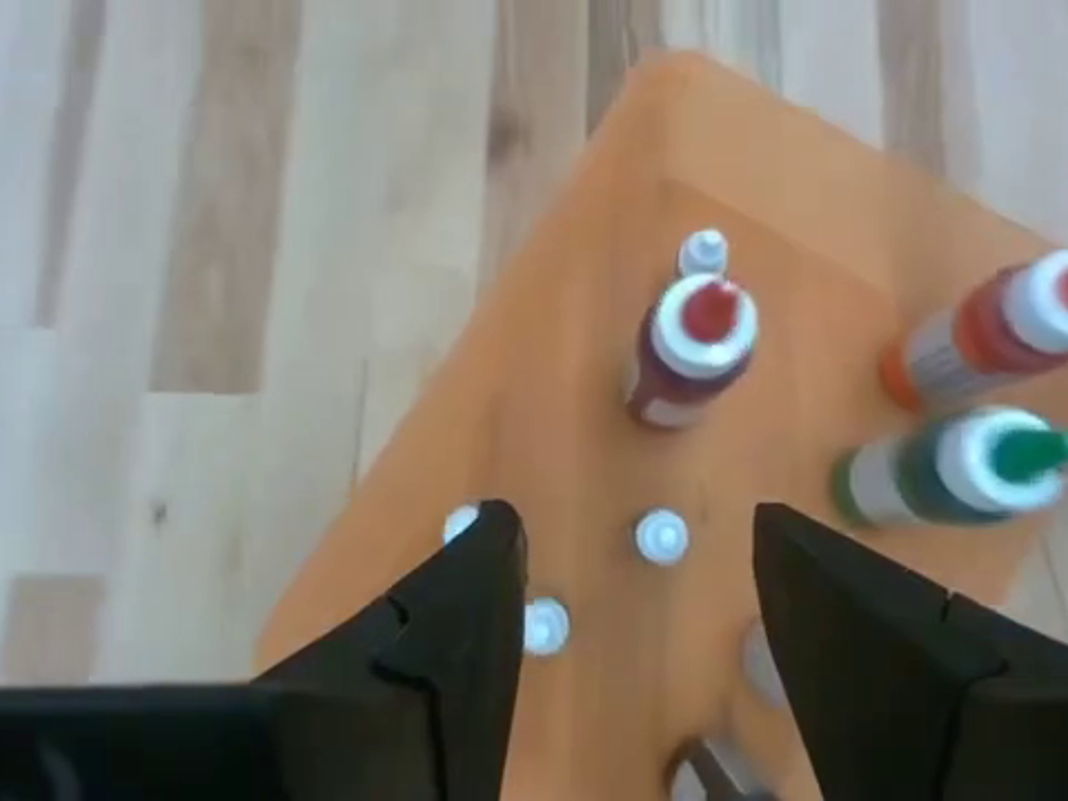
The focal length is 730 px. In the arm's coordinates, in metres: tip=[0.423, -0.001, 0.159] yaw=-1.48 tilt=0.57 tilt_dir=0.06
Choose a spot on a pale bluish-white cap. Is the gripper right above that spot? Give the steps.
Pale bluish-white cap: at (661, 532)
Going straight down, the gripper lands at: (589, 550)
Gap right in the picture: about 0.022 m
Gap up in the picture: about 0.005 m
Picture right, in the arm's axes = (cos(yaw), sin(yaw)) = (cos(-1.48), sin(-1.48)) = (0.091, -0.996)
Picture up, in the arm's axes = (-sin(yaw), cos(yaw)) = (0.996, 0.091)
Move = gap right * picture right + gap up * picture up = 0.022 * (0.091, -0.996) + 0.005 * (0.996, 0.091) = (0.007, -0.021) m
New position = tip + move = (0.423, -0.001) + (0.007, -0.021) = (0.430, -0.022) m
Distance to move = sqrt(0.007^2 + (-0.021)^2) = 0.022 m
Lined up (within 0.02 m)? 0.022 >= 0.02, so no
